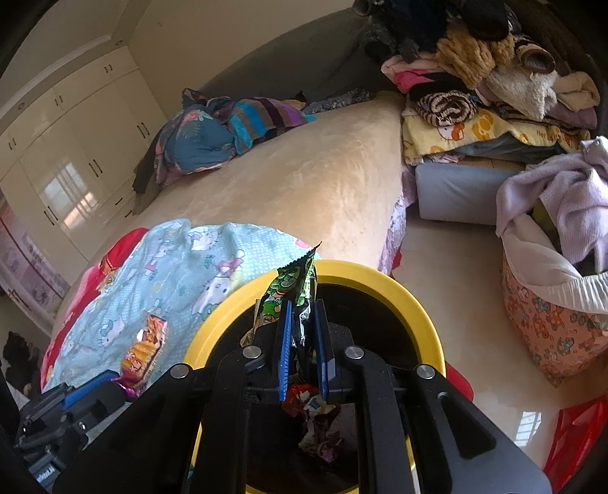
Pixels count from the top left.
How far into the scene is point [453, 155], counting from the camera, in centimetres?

63.6 cm

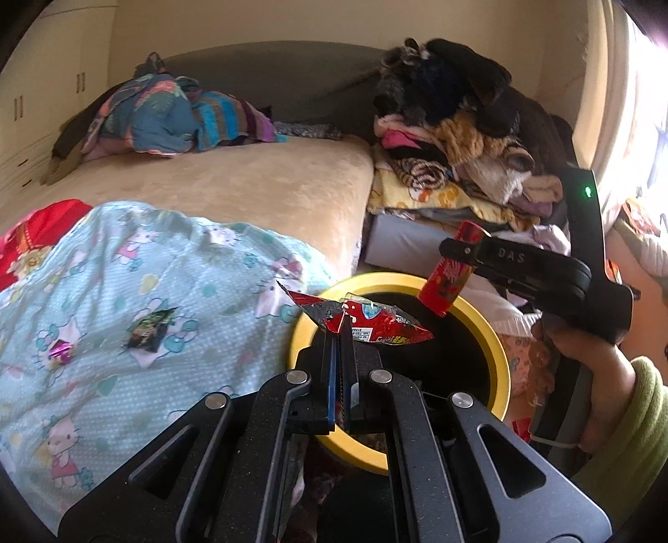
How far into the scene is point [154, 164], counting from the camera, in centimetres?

77.5 cm

